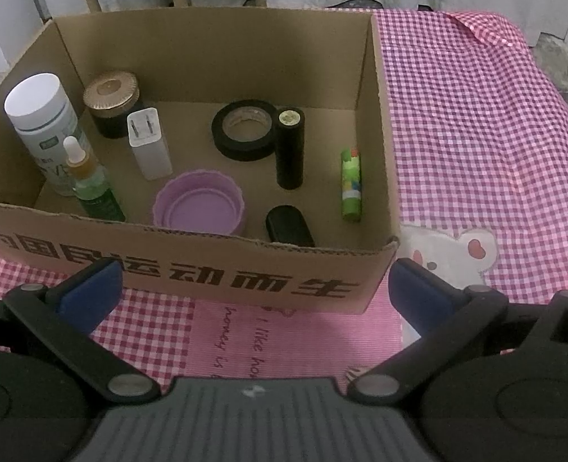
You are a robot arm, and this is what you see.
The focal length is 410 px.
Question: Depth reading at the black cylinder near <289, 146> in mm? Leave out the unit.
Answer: 295

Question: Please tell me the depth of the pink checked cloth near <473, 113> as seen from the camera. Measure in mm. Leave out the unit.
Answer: 373

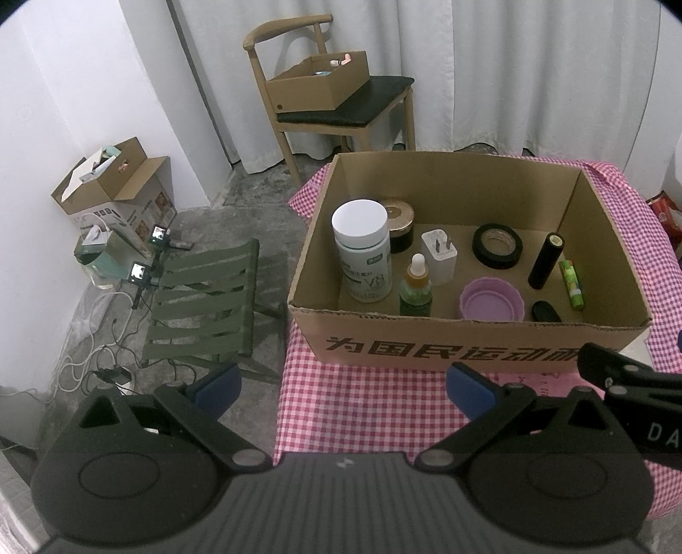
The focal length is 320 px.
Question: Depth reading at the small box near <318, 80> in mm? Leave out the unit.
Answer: 853

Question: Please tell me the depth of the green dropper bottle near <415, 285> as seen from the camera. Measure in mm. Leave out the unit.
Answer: 306

